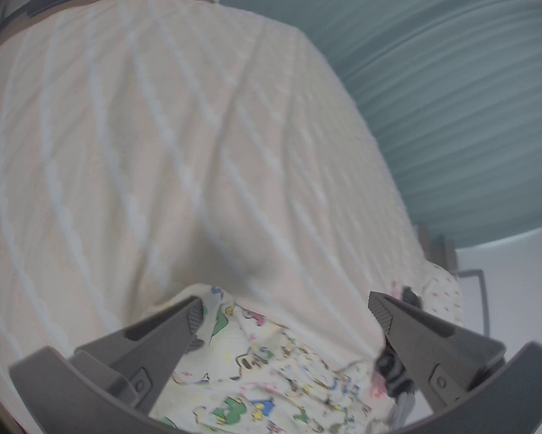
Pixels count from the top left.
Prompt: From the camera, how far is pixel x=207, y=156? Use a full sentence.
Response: Pixel x=207, y=156 is at a depth of 0.224 meters.

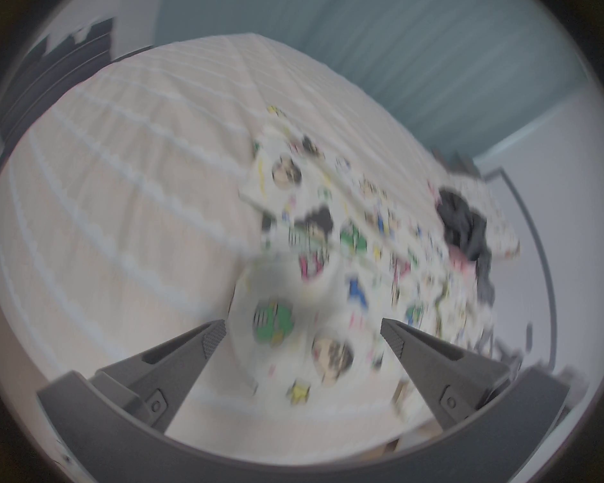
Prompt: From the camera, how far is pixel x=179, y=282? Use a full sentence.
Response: Pixel x=179, y=282 is at a depth of 0.127 meters.

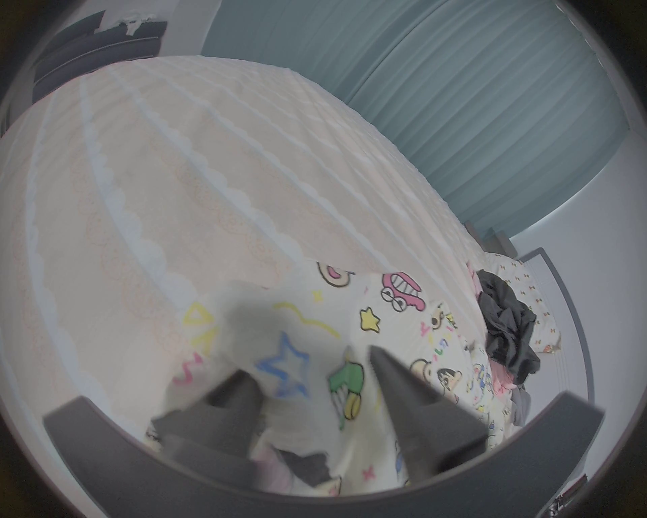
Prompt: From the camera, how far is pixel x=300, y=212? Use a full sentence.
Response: Pixel x=300, y=212 is at a depth of 0.155 meters.

